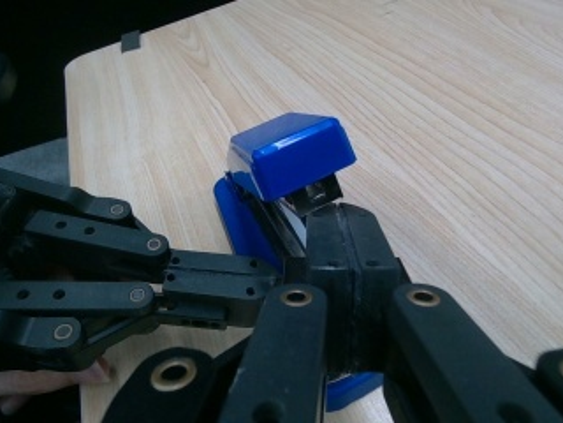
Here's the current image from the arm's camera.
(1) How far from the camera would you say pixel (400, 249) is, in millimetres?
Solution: 174 millimetres or so.
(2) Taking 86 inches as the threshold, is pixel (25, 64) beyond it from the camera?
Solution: nope
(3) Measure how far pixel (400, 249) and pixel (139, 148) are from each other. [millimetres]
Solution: Just about 197 millimetres.
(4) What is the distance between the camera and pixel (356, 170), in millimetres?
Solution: 216 millimetres, roughly.
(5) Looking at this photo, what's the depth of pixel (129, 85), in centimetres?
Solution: Its depth is about 35.4 centimetres.
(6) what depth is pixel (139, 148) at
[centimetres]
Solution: About 27.8 centimetres.
